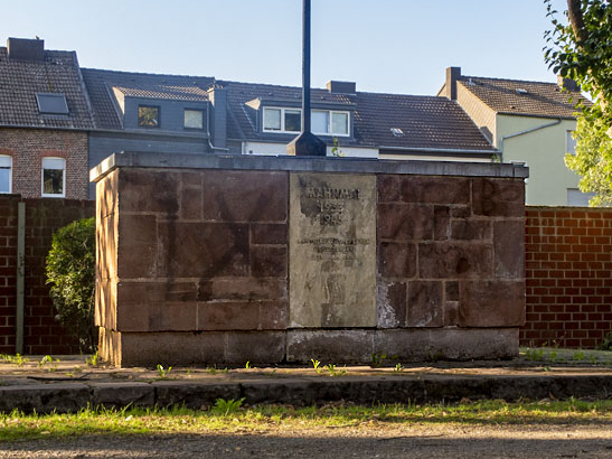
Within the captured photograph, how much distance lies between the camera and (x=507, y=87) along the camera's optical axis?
156 feet

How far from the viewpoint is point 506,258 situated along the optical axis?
28.5 feet

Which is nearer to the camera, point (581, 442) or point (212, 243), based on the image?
point (581, 442)

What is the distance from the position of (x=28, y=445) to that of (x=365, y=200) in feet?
12.6

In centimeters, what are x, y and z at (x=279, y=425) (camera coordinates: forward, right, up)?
(603, -16, -117)

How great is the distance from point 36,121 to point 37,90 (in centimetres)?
213

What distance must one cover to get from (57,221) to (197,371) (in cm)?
464

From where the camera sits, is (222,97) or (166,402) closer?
(166,402)

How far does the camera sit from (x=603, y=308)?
517 inches

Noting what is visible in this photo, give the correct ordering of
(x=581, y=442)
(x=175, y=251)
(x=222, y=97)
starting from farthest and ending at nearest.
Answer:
(x=222, y=97)
(x=175, y=251)
(x=581, y=442)

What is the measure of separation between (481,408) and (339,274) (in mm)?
1867

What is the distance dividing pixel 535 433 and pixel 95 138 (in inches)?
1303

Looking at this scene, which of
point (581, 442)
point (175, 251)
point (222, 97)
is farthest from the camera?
point (222, 97)

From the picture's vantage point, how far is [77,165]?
37.0 metres

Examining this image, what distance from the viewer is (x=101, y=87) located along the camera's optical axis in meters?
40.5

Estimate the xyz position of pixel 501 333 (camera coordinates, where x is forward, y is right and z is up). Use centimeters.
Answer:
(870, 170, -90)

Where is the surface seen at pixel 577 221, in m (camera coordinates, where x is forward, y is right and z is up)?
(13.14, 3.58, 0.11)

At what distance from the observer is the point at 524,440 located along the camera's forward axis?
5.56 m

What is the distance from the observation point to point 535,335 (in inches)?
505

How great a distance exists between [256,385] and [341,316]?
1.50m

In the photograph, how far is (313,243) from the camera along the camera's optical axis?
8.19 m

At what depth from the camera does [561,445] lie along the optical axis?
5.43 metres
